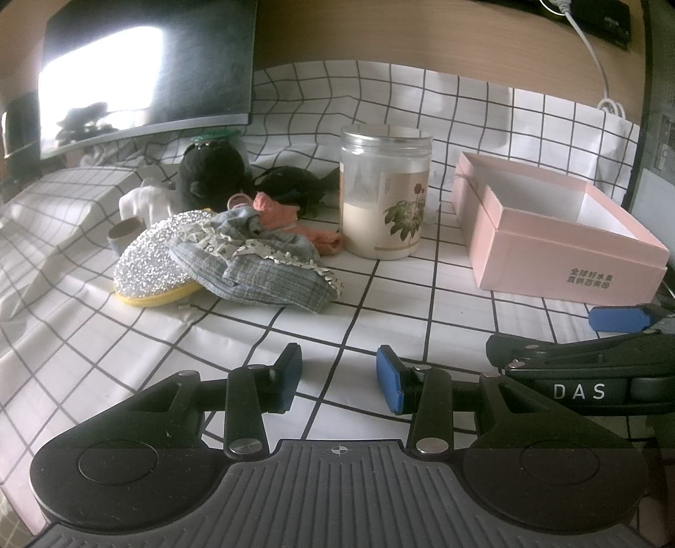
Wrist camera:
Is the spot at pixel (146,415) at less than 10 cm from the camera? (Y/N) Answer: Y
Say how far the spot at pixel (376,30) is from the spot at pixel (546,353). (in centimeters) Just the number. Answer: 47.4
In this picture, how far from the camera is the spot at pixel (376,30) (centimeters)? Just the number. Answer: 35.9
